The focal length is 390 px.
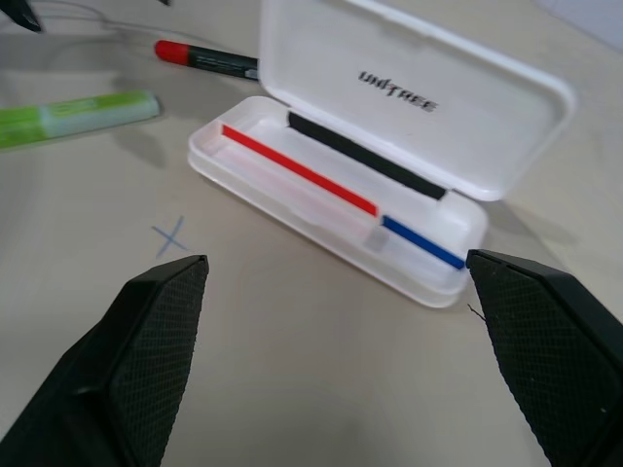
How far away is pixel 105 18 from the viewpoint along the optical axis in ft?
1.16

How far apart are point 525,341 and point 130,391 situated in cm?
7.3

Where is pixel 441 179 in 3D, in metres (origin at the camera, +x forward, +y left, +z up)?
(0.260, -0.091, 0.037)

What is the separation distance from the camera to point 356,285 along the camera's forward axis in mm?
227

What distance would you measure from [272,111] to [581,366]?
0.28m

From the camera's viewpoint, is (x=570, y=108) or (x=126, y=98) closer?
(x=570, y=108)

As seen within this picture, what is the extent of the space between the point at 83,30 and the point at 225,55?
5.09 inches

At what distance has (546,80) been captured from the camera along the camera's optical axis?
0.642 ft

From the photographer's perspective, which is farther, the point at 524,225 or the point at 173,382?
the point at 524,225

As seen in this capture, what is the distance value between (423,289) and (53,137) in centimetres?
25.8

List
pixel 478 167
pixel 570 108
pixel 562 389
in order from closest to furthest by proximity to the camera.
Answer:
1. pixel 562 389
2. pixel 570 108
3. pixel 478 167

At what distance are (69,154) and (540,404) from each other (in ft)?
0.93

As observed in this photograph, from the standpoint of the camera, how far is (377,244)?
0.786ft

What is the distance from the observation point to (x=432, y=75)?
22.4cm

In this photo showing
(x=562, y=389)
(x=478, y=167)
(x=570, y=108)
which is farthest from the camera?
(x=478, y=167)

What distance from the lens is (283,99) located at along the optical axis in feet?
0.94

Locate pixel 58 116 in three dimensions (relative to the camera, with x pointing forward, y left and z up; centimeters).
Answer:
(25.1, 16.4, 7.8)

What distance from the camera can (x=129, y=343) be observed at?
0.06 metres

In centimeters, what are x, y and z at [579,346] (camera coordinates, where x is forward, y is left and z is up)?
(6.2, -4.5, -1.8)

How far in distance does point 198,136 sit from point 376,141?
123 millimetres

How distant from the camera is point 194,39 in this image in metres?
0.36

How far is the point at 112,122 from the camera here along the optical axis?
0.889 feet

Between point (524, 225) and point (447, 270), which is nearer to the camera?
point (447, 270)
